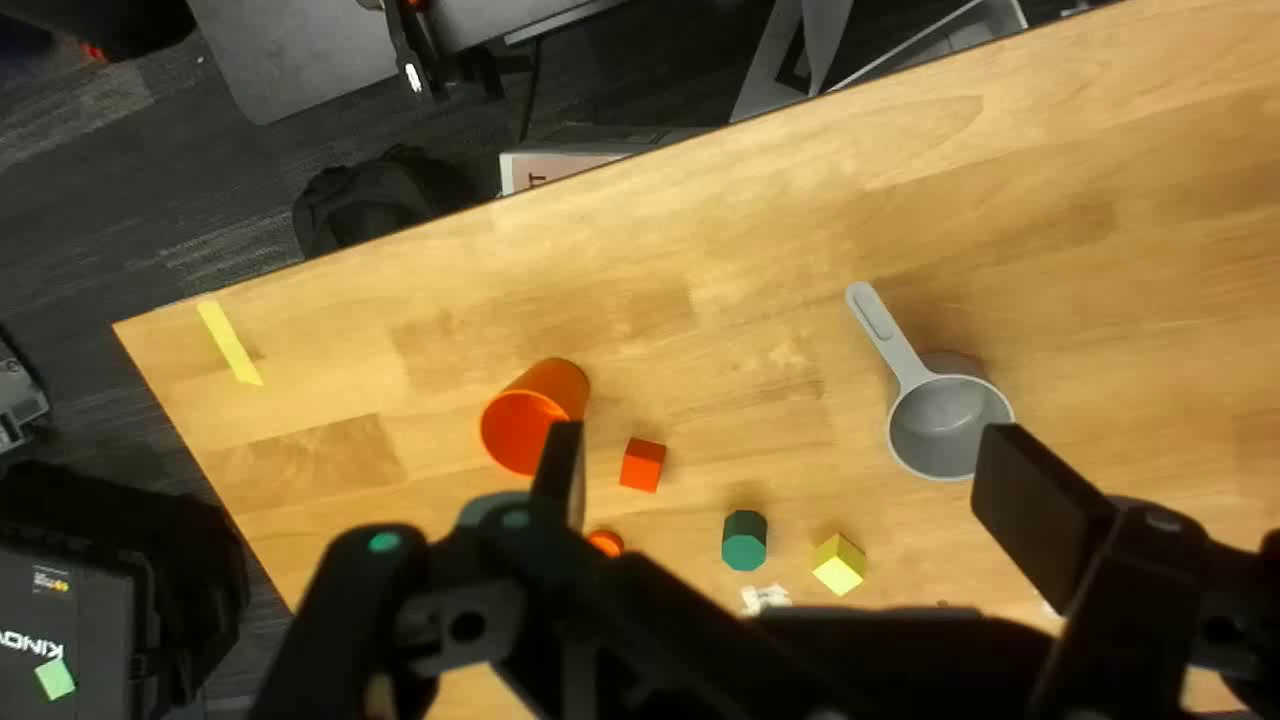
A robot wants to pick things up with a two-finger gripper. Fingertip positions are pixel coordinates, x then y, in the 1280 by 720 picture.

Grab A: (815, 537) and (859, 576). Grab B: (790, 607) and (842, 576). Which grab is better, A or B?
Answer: A

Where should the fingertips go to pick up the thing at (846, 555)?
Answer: [[803, 551], [875, 563]]

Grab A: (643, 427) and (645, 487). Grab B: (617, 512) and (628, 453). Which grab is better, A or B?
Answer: A

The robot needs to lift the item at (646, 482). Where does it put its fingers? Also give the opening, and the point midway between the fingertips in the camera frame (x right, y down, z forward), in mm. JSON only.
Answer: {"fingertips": [[615, 451], [675, 466]], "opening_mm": 53, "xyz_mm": [2, 82, 638]}

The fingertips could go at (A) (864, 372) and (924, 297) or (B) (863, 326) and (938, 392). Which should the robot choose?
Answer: A

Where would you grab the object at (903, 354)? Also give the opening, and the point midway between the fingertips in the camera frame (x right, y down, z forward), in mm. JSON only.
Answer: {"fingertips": [[878, 387], [932, 337]], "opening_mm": 53, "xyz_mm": [191, -1, 536]}

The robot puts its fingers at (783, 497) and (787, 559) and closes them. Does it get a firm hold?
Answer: No

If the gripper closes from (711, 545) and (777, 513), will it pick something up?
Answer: Yes

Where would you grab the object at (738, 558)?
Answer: [[713, 527], [779, 536]]

